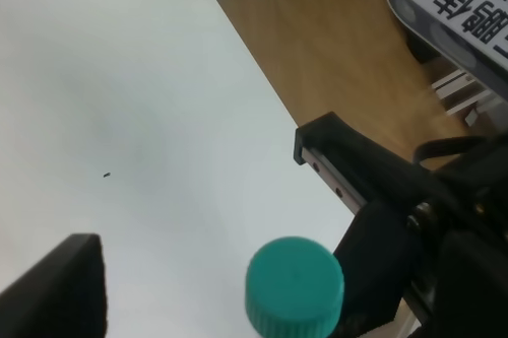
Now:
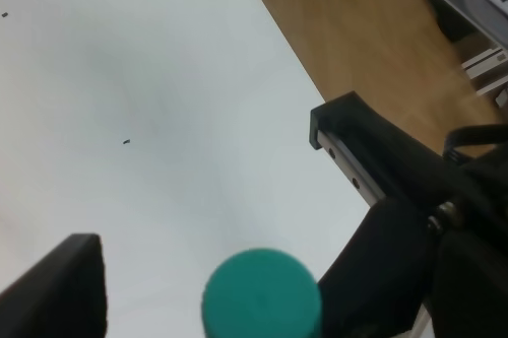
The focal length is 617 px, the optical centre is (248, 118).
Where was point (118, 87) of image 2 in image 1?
[99, 122]
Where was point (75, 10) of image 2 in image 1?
[56, 47]
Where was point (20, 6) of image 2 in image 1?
[3, 45]
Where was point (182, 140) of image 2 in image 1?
[162, 172]
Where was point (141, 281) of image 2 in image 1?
[124, 314]
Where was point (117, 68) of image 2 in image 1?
[98, 103]
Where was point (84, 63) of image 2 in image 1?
[66, 99]
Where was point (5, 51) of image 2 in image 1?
out of view
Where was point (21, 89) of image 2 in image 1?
[5, 127]
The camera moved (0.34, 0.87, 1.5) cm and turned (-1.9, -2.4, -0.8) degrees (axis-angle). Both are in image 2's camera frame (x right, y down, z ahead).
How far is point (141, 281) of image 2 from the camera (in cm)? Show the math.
Match in image 1: (124, 314)
Lens distortion: small
With the camera's turn undone = (124, 314) rotated by (1.9, 2.4, 0.8) degrees = (149, 289)
Shift in x = 149 - 141 = 8 px, too small to triangulate
Depth by eye ≈ 41.6 cm
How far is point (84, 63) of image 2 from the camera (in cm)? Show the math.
Match in image 1: (66, 99)
Lens distortion: small
With the camera's turn undone = (66, 99) rotated by (1.9, 2.4, 0.8) degrees = (94, 76)
Shift in y = 76 - 63 = 13 px
Pixels from centre = 76 - 118 = -42 px
Depth = (focal length * move down - pixels from centre * move ahead) / shift = (617 * 0.87 - (-42) * 1.5) / 13 = (536.79 - (-63)) / 13 = 599.79 / 13 = 46.1 cm
